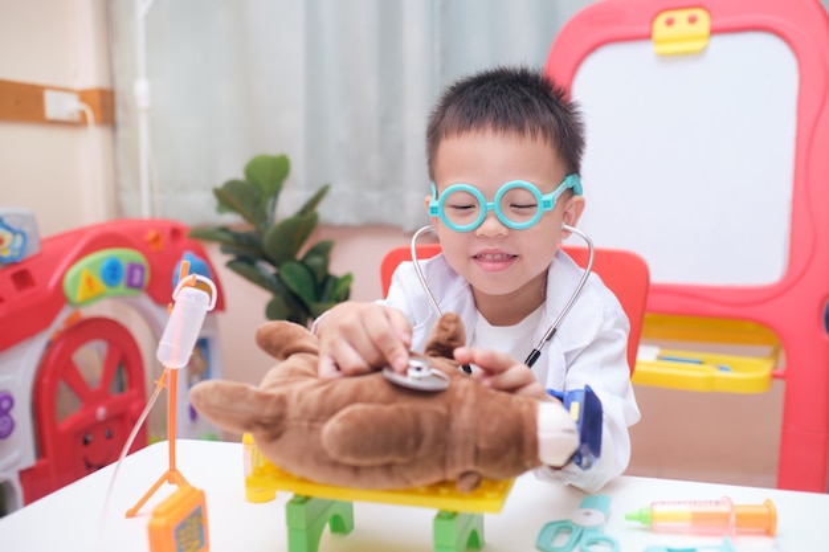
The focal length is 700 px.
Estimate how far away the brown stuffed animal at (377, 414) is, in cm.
43.6
